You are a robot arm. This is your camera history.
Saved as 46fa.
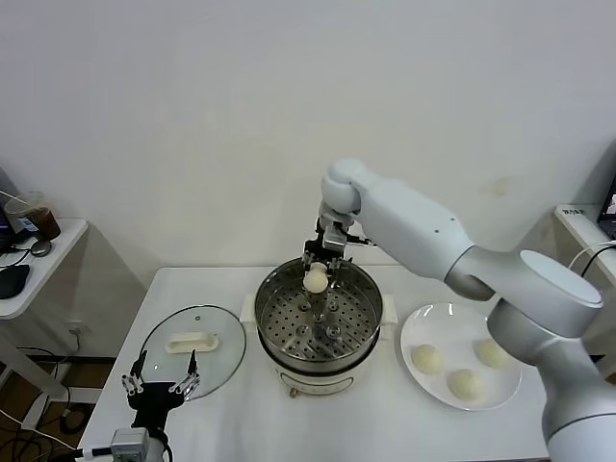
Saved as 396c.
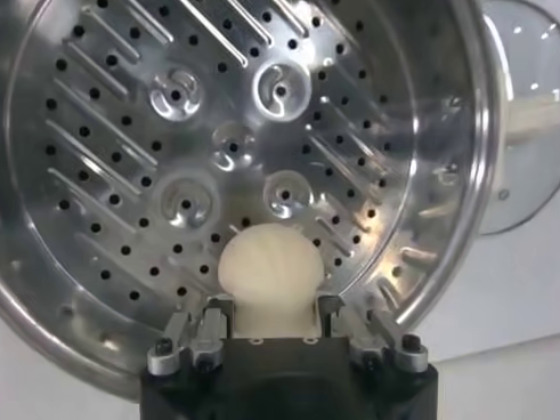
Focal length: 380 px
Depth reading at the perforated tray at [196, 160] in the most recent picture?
0.259 m

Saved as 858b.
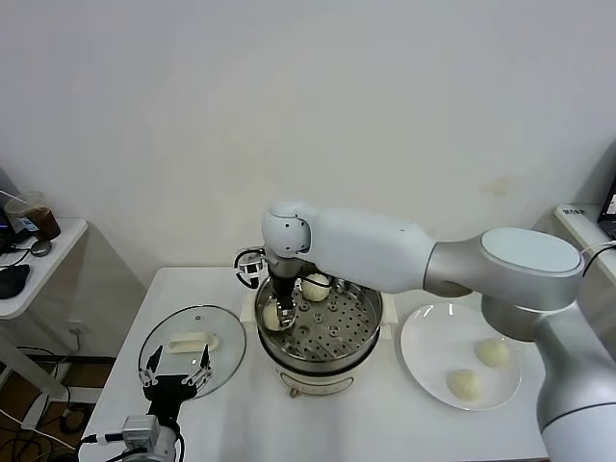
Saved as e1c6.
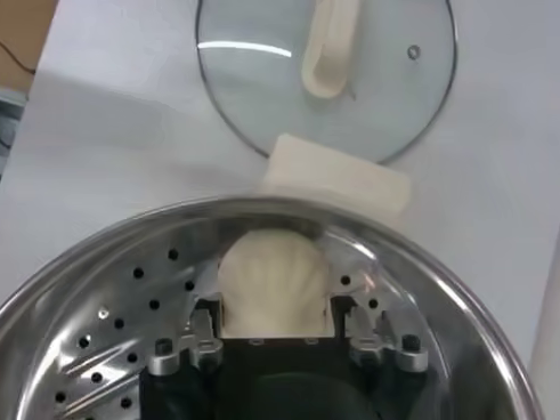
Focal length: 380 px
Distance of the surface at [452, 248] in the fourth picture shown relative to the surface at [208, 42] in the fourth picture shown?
0.343 m

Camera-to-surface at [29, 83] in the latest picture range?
1.078 m

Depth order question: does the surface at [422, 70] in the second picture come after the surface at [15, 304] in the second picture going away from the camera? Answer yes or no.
yes

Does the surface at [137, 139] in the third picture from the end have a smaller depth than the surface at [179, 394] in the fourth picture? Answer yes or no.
no

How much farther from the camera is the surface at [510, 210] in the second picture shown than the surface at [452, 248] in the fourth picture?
0.089 m

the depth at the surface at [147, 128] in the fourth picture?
0.388 m

